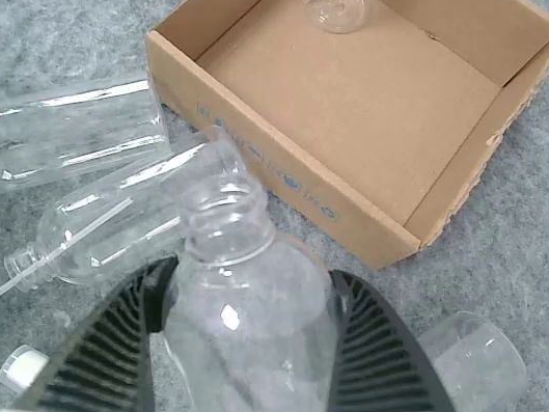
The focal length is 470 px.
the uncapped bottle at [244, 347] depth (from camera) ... 0.117 meters
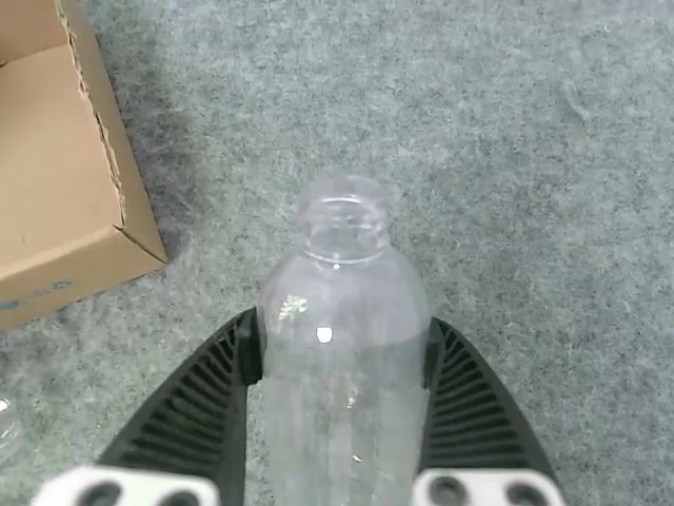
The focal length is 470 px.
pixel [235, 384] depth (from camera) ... 0.105 meters
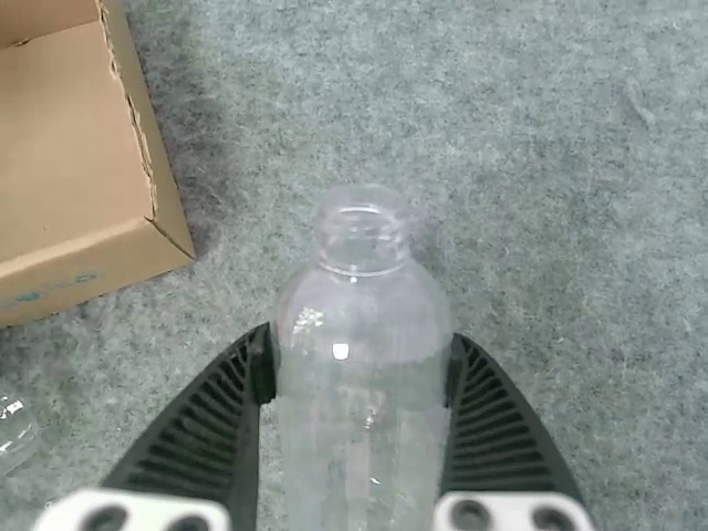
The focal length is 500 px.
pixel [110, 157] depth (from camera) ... 0.255 meters
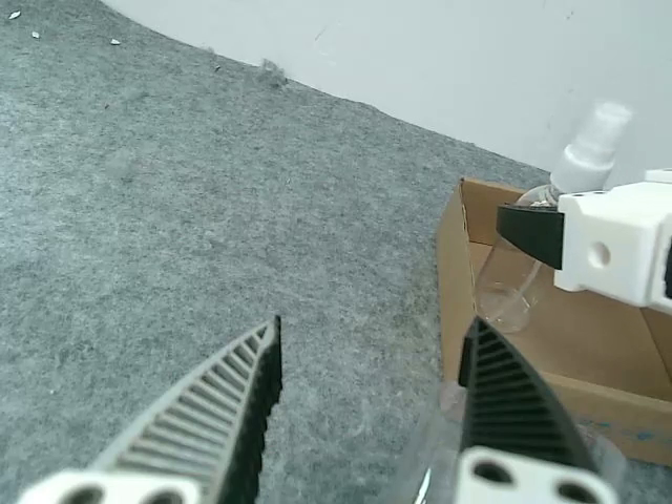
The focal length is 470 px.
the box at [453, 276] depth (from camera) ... 0.293 meters
